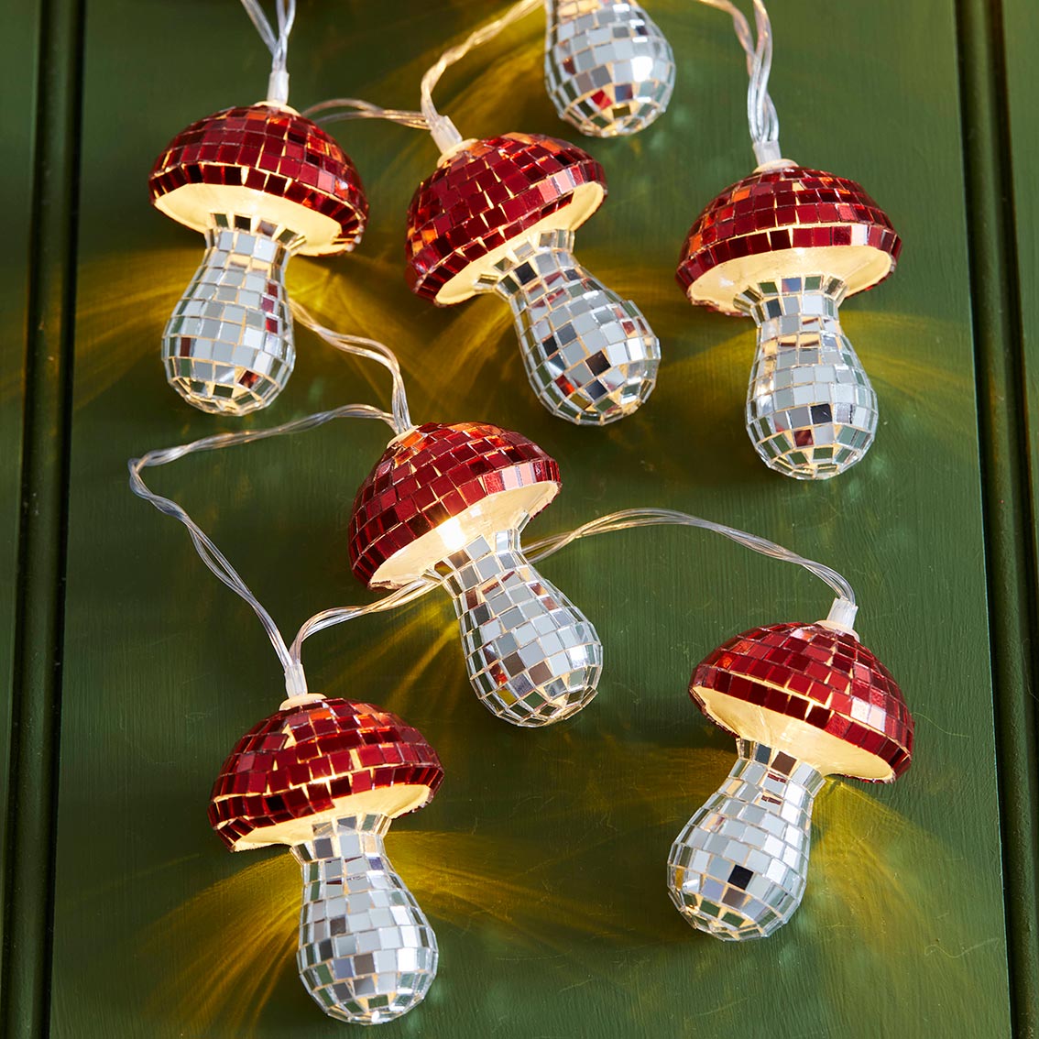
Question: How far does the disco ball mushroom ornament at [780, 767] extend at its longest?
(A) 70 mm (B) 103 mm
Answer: (A) 70 mm

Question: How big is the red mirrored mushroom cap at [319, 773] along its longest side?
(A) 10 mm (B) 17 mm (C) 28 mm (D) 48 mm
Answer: (D) 48 mm

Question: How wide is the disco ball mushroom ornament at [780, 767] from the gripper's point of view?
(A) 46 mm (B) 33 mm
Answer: (A) 46 mm

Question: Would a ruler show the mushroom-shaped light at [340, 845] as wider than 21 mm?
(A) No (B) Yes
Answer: (B) Yes

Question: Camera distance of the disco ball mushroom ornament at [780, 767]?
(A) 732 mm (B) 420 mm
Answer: (B) 420 mm

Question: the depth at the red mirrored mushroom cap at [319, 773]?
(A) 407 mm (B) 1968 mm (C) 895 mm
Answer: (A) 407 mm

